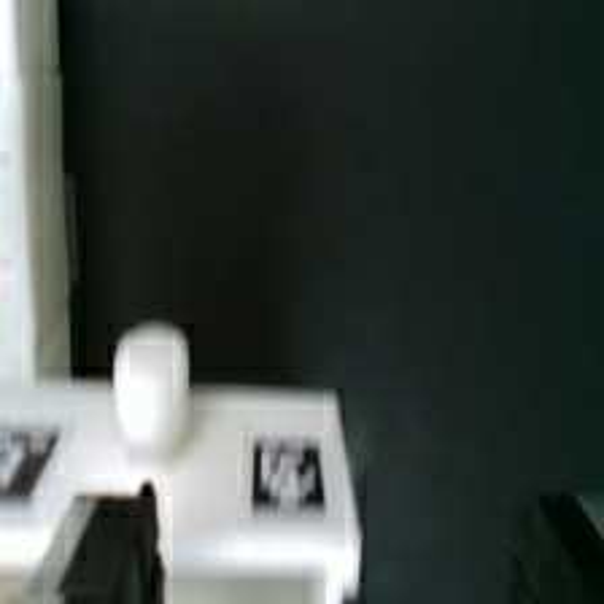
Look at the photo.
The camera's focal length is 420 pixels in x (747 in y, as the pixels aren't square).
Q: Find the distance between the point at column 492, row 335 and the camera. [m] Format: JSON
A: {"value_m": 0.203}
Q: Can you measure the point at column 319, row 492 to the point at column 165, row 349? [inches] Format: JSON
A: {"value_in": 1.8}
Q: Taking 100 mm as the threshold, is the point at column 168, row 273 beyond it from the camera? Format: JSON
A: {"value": true}
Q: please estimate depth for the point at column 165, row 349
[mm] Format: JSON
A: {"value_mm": 114}
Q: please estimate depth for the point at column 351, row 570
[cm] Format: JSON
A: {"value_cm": 10.5}
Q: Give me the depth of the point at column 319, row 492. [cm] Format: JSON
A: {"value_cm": 11.6}
